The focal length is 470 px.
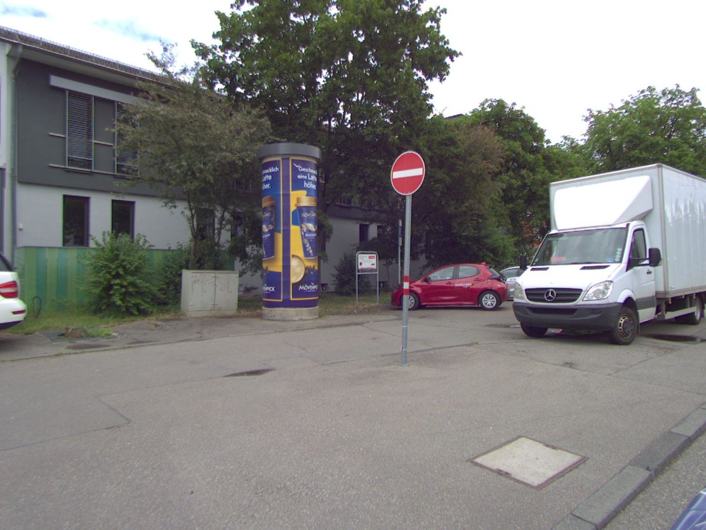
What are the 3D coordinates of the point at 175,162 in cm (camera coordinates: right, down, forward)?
(-418, -233, 1087)

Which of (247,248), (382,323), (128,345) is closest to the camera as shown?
(128,345)

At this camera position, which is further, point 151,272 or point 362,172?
point 362,172

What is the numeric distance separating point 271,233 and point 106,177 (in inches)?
311

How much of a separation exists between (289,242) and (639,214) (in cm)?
749

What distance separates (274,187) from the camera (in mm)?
11336

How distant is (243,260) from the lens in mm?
16150

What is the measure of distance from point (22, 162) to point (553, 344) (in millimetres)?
15240

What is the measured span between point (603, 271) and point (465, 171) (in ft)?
36.6

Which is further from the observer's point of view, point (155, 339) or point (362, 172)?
point (362, 172)

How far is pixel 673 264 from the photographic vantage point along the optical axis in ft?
31.6

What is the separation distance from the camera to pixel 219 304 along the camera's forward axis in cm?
1267

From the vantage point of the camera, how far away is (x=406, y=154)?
6730 millimetres

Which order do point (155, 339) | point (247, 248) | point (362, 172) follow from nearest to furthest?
point (155, 339) < point (362, 172) < point (247, 248)

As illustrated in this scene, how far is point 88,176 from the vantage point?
1523cm

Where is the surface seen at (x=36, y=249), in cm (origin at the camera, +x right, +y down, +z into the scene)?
(-822, -39, 1192)

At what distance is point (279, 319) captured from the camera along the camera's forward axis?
443 inches

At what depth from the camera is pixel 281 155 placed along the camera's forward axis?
11.3 metres

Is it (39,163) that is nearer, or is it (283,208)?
(283,208)

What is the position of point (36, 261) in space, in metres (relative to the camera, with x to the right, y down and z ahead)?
(-8.23, -0.08, 11.92)

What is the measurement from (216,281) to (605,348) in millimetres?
9167

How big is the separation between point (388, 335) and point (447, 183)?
1194 cm

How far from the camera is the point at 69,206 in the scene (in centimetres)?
1771
